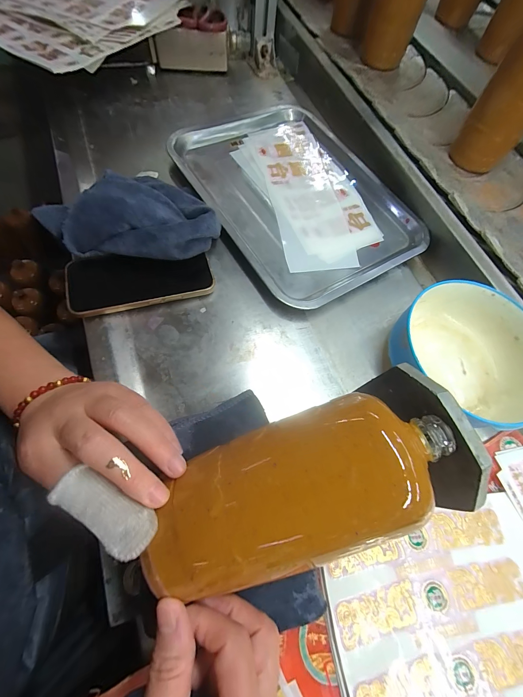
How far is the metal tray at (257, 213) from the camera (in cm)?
41.6
